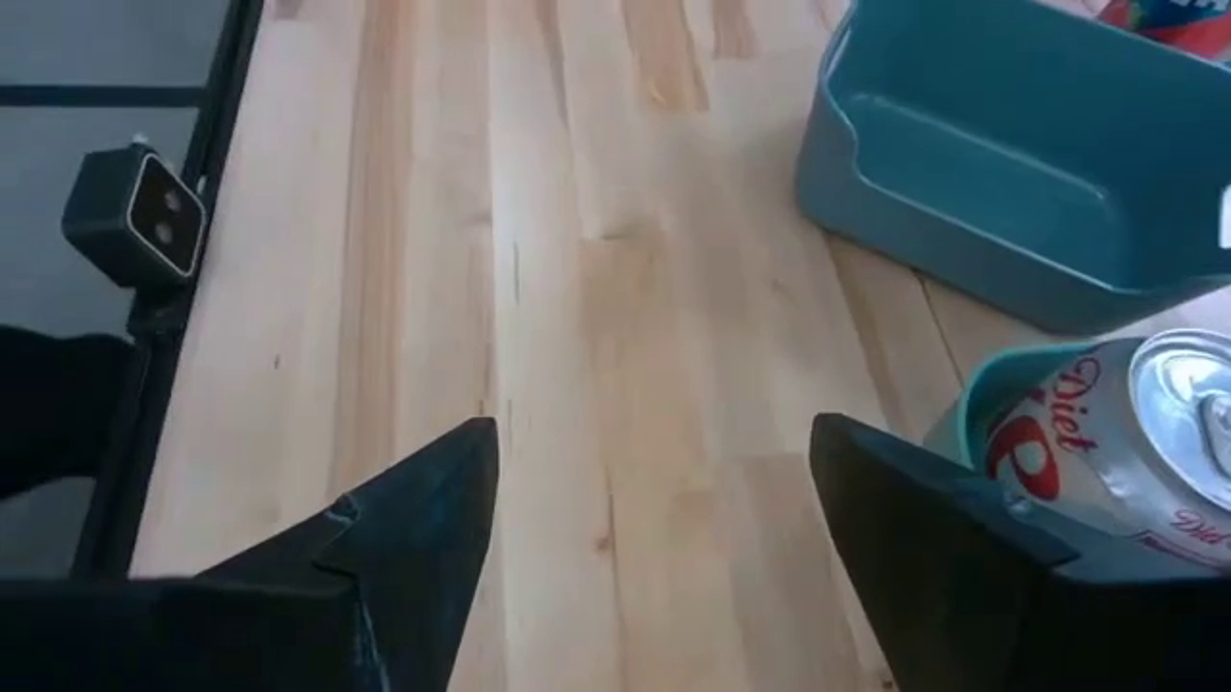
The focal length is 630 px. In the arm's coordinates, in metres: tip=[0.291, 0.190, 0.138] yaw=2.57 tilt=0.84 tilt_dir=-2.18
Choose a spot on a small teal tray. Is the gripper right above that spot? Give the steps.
Small teal tray: pixel (1014, 160)
Where the gripper would land: (625, 574)
Offset right in the image ~ 0.235 m
Offset up in the image ~ 0.235 m
Image right, in the arm's axes = (cos(yaw), sin(yaw)) = (cos(2.57), sin(2.57)) = (-0.841, 0.541)
Image up, in the arm's axes = (-sin(yaw), cos(yaw)) = (-0.541, -0.841)
Move = offset right * image right + offset up * image up = 0.235 * (-0.841, 0.541) + 0.235 * (-0.541, -0.841) = (-0.325, -0.070) m
Goal = tip + move = (0.291, 0.190) + (-0.325, -0.070) = (-0.034, 0.120) m
Distance to move = sqrt((-0.325)**2 + (-0.070)**2) = 0.332 m
Lined up (within 0.02 m)? 0.332 >= 0.02, so no
